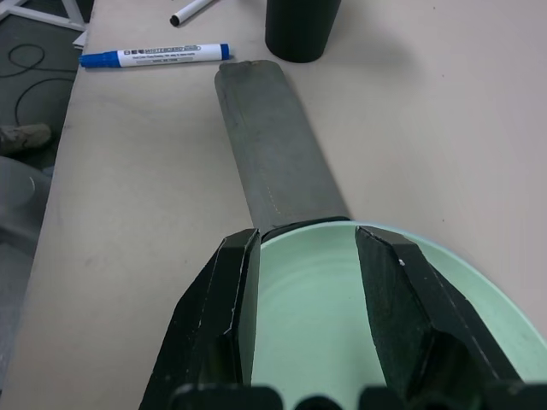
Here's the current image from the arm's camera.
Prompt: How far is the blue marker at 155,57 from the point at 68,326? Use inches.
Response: 7.8

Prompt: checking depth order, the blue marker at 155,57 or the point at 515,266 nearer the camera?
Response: point at 515,266

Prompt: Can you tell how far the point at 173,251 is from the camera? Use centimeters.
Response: 18.6

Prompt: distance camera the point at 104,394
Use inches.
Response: 5.8

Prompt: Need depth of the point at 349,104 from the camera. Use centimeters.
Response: 26.0

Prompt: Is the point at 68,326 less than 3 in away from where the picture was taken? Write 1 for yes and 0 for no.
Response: 0

